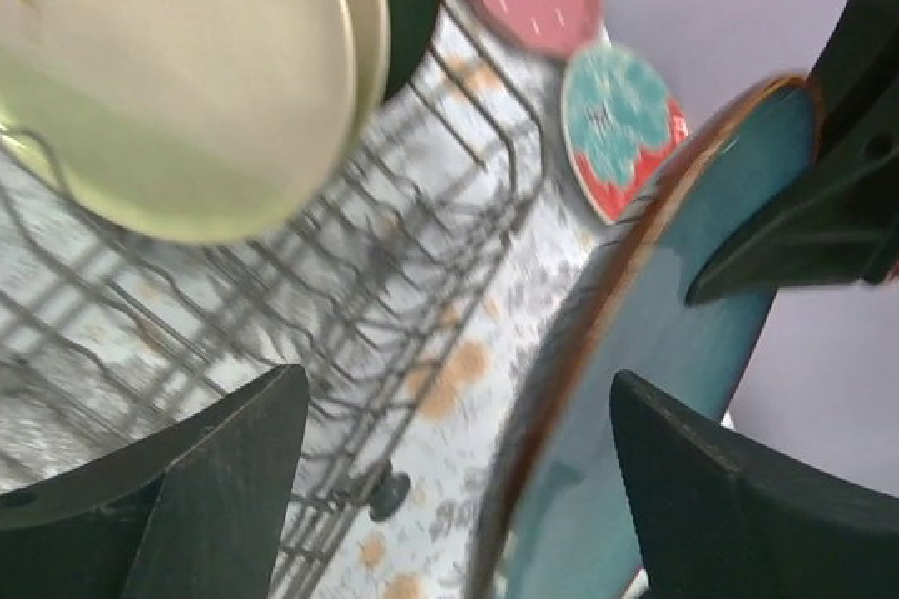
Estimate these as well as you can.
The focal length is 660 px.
Input: Picture the camera frozen in place: which way must the rack located at (90, 333) move to reach the horizontal centre of the image?
Output: right
Input: Looking at the dark teal plate located at (556, 556), would the rack located at (90, 333) have to come closer to the camera or go farther from it to end up there?
Output: closer
Input: Is the rack located at (90, 333) sitting left or right of the dark teal plate located at (556, 556) in the photo?
Output: left
Input: Going by the picture alone, is the rack located at (90, 333) up or down from the dark teal plate located at (556, 556)? One word.
Output: up
